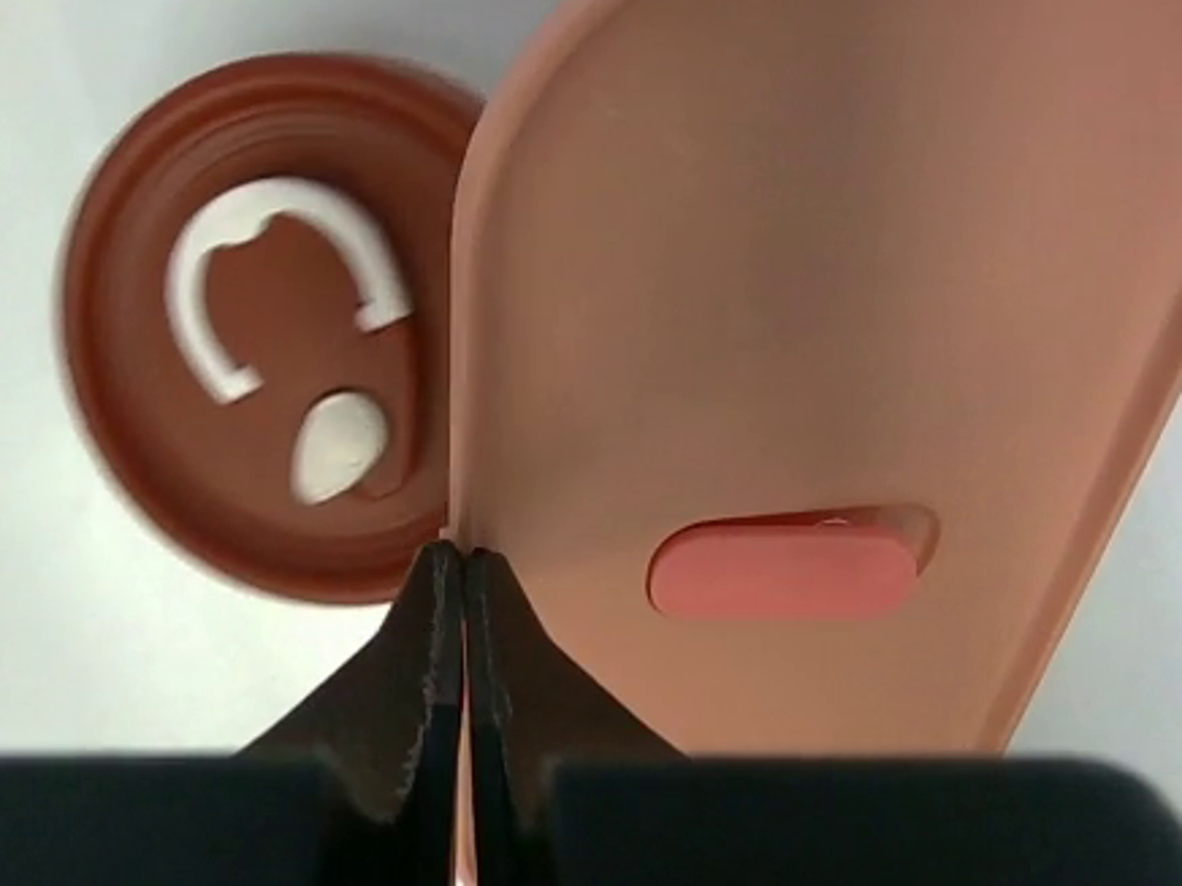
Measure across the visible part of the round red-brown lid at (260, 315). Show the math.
True span ≈ 11.1 cm
Opposite edges: (238, 578), (283, 54)
Span in pixels = sqrt((283 - 238)^2 + (578 - 54)^2) = 526 px
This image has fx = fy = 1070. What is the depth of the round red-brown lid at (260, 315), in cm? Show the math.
Distance from the camera = focal length * true span / span in pixels = 1070 * 11.1 / 526 = 22.6 cm
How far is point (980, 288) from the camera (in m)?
0.15
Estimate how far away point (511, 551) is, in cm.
16.4
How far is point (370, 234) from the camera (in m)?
0.21
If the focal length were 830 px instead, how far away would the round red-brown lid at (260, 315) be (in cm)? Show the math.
Distance from the camera = focal length * true span / span in pixels = 830 * 11.1 / 526 = 17.5 cm
